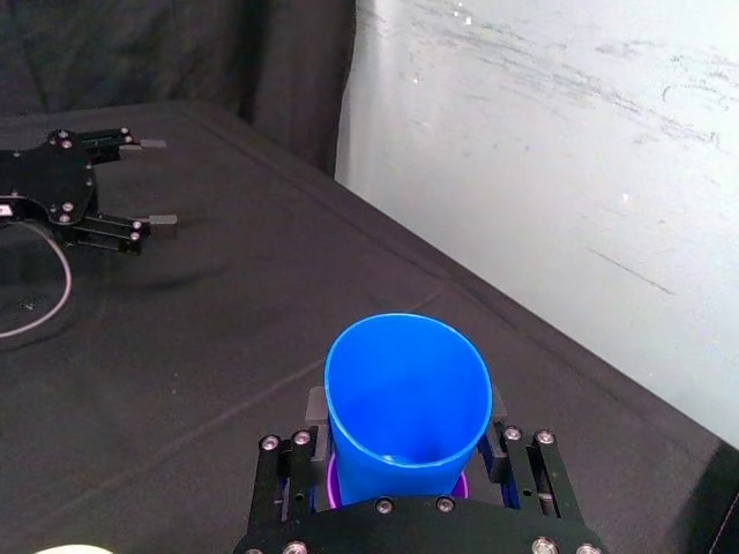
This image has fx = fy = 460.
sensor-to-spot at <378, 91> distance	866 mm
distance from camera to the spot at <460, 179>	787 mm
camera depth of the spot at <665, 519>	291 mm
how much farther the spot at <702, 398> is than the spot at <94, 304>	222 mm
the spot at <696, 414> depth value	607 mm
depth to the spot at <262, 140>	674 mm
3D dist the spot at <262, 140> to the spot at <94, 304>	385 mm
